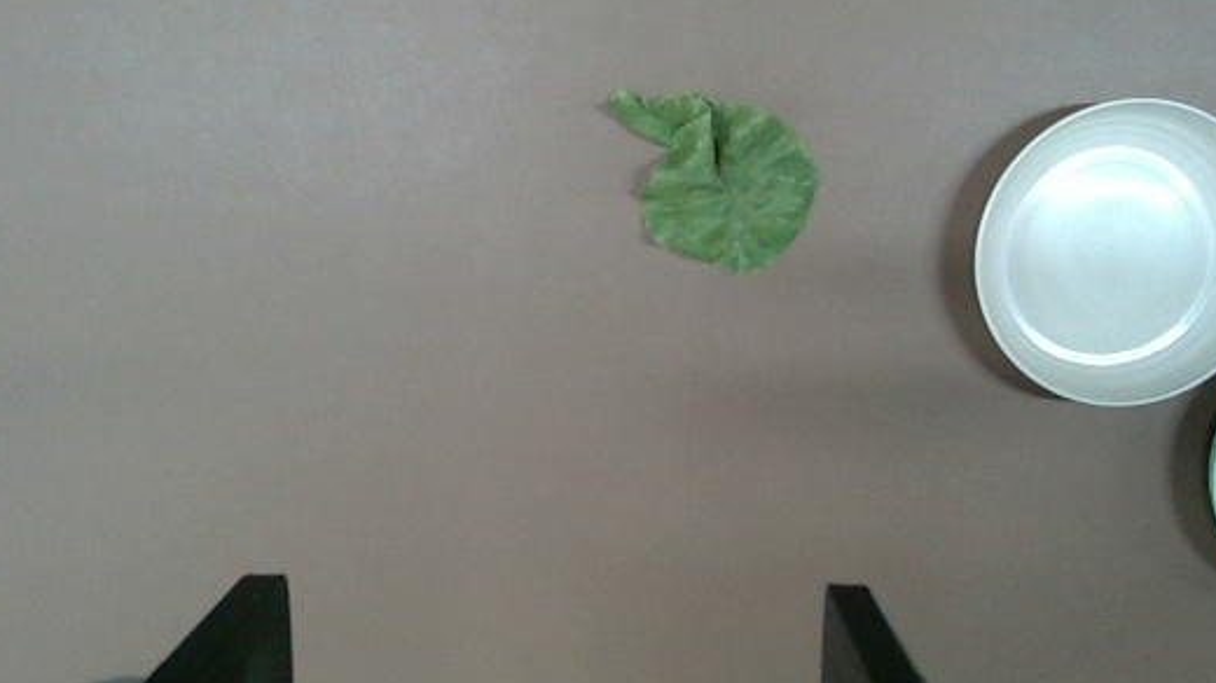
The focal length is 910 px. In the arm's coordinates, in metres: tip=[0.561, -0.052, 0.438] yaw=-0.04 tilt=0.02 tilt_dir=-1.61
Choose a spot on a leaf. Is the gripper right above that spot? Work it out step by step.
Leaf: pixel (730, 195)
Spot straight below the gripper: (600, 311)
Gap right in the image ≈ 0.086 m
Gap up in the image ≈ 0.076 m
Image right, in the arm's axes = (cos(yaw), sin(yaw)) = (cos(-0.04), sin(-0.04)) = (0.999, -0.040)
Image up, in the arm's axes = (-sin(yaw), cos(yaw)) = (0.040, 0.999)
Move = gap right * image right + gap up * image up = 0.086 * (0.999, -0.040) + 0.076 * (0.040, 0.999) = (0.089, 0.072) m
New position = tip + move = (0.561, -0.052) + (0.089, 0.072) = (0.650, 0.020) m
Length of the move = sqrt(0.089^2 + 0.072^2) = 0.114 m
Lined up (within 0.02 m)? 0.114 >= 0.02, so no
